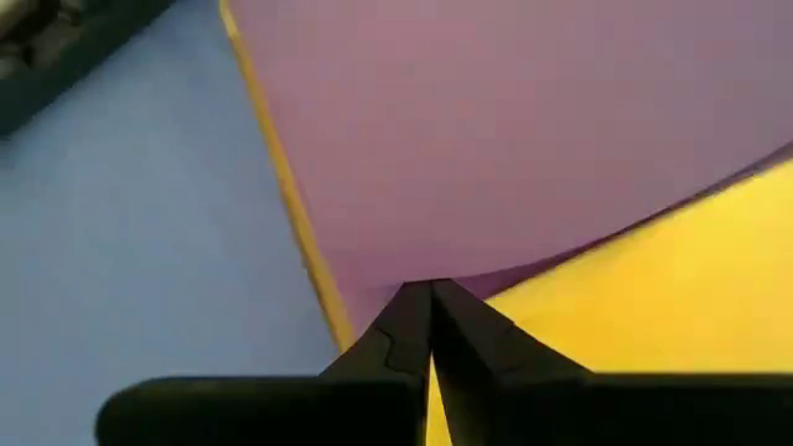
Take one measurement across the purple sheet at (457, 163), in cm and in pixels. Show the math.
Actual span ~ 16.0 cm
Opposite edges: (290, 163), (751, 163)
Span in the image = 751 - 290 = 461 px
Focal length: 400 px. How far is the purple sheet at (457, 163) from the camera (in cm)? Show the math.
Distance = focal length * actual span / span in the image = 400 * 16.0 / 461 = 13.9 cm
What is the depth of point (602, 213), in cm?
12.6
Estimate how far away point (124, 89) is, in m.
0.228
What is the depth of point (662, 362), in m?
0.111
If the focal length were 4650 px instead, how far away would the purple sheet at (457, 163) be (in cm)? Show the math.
Distance = focal length * actual span / span in the image = 4650 * 16.0 / 461 = 161.4 cm
